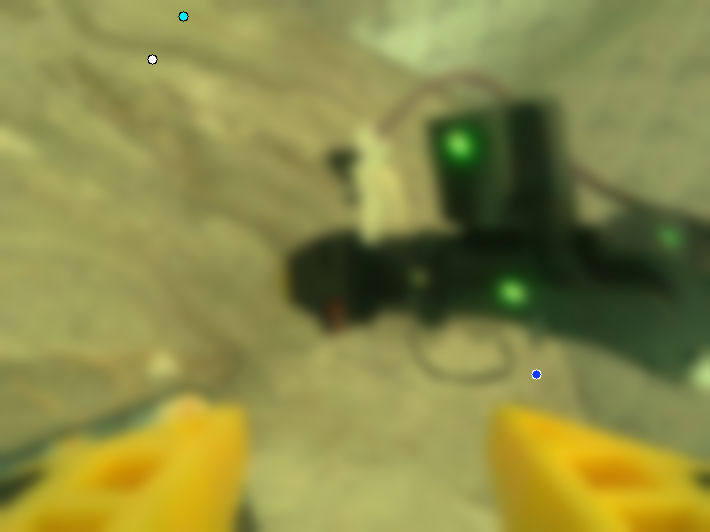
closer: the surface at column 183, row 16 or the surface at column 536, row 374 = the surface at column 183, row 16
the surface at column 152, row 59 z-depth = 38.0cm
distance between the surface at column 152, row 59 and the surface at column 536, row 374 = 57.9cm
